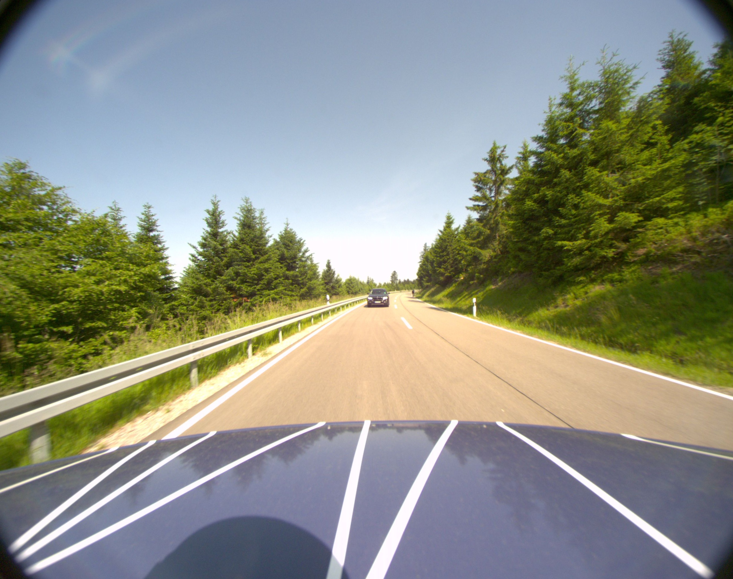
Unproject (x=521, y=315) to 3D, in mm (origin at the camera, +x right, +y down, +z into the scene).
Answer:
(7851, 1196, 13168)

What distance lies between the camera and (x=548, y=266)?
42.5ft

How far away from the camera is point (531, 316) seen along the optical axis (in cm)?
1222

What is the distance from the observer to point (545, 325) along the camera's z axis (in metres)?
10.9

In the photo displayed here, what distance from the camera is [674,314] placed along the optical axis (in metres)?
7.07

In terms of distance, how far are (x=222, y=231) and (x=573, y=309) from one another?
23.1m

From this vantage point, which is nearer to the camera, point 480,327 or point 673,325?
point 673,325

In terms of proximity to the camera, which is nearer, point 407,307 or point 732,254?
point 732,254

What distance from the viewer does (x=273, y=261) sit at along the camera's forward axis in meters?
21.6

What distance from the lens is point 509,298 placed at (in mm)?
16077

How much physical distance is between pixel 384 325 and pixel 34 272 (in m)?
10.7

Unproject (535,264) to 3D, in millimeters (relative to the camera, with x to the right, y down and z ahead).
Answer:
(8873, -1476, 13633)

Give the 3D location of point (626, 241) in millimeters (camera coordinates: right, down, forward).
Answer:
(11133, -2186, 11068)

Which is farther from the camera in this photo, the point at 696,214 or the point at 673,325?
the point at 696,214

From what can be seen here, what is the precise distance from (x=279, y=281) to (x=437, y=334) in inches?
780

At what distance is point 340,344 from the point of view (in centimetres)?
813

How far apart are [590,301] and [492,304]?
732cm

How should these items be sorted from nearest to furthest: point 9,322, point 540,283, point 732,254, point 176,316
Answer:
point 9,322 → point 732,254 → point 540,283 → point 176,316

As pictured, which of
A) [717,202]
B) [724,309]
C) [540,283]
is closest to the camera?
[724,309]

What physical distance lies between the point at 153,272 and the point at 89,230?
2.15 m

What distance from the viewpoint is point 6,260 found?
6.48 meters

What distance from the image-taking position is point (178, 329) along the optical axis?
19.4 metres

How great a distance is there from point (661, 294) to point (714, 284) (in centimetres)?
103
